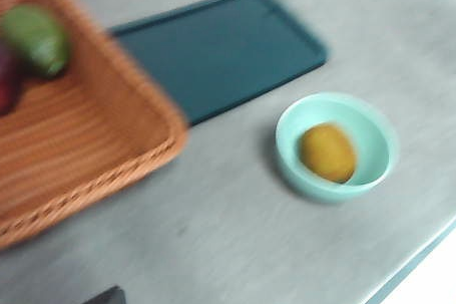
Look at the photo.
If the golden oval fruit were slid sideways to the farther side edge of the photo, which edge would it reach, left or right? left
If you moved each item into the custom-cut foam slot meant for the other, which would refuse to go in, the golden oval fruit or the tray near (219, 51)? the tray
